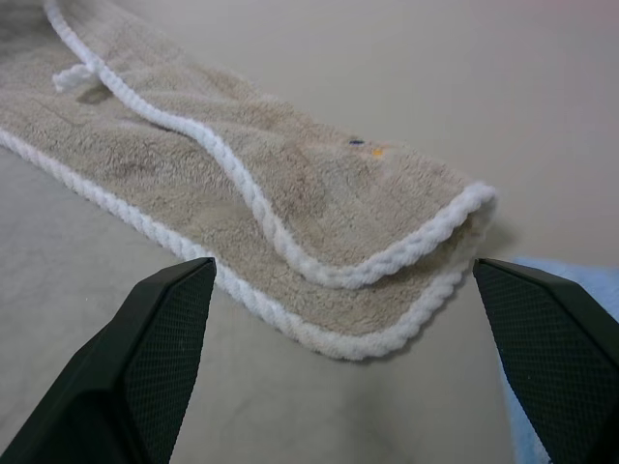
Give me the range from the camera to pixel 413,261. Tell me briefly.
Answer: From where the picture was taken, pixel 413,261 is about 17.3 centimetres away.
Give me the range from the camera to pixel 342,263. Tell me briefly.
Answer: From where the picture was taken, pixel 342,263 is about 17.7 centimetres away.
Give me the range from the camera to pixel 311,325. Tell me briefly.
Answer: From where the picture was taken, pixel 311,325 is about 16.7 centimetres away.
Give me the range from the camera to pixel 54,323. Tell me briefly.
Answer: From where the picture was taken, pixel 54,323 is about 17.5 centimetres away.
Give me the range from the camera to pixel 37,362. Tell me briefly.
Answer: From where the picture was taken, pixel 37,362 is about 16.5 centimetres away.
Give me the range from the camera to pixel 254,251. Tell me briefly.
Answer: From where the picture was taken, pixel 254,251 is about 18.9 centimetres away.
